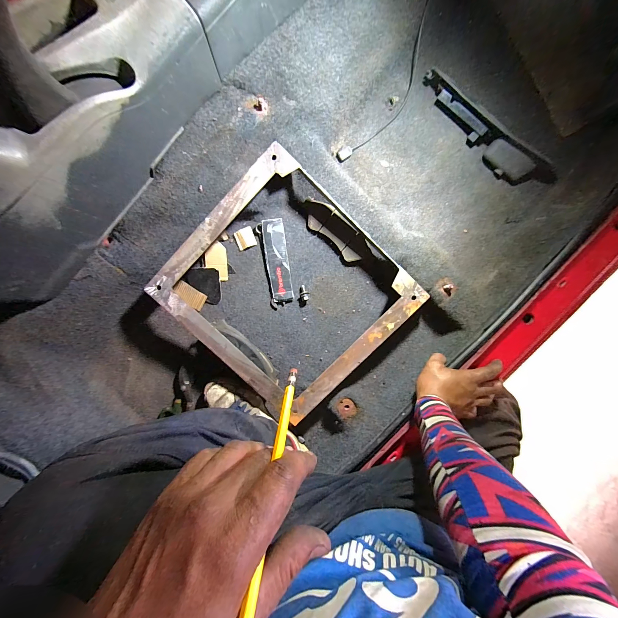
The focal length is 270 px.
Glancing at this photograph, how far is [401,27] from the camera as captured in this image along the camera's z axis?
50.0cm

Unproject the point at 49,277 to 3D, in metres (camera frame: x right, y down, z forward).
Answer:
(-0.446, -0.055, 0.472)

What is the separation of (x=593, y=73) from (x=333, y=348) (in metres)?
0.712

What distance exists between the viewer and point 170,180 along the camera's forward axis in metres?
0.478

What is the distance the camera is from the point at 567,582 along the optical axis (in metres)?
0.174

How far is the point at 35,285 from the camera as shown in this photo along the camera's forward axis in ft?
1.535

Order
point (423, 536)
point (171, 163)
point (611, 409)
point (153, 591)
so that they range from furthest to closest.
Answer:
point (611, 409)
point (171, 163)
point (423, 536)
point (153, 591)

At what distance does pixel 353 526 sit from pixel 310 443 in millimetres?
305

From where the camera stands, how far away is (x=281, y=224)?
0.570 meters

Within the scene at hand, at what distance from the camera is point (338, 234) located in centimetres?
55.8

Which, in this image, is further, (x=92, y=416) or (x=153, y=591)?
(x=92, y=416)

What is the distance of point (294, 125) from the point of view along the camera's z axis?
0.490 metres

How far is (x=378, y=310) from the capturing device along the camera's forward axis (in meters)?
0.587

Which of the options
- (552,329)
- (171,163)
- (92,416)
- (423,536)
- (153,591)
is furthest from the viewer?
(92,416)

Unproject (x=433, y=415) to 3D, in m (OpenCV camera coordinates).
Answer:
(0.179, 0.153, 0.395)

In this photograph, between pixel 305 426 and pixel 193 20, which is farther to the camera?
pixel 305 426

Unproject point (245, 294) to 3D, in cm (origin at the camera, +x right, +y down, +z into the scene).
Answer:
(-13.6, -3.1, 58.8)

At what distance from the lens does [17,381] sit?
512 millimetres

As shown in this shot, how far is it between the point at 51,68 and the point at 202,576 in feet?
1.608

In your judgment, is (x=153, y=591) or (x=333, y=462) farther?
(x=333, y=462)

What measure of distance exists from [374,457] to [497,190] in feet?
1.985

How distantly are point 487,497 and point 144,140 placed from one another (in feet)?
2.019

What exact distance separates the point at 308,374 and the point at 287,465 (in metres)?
0.437
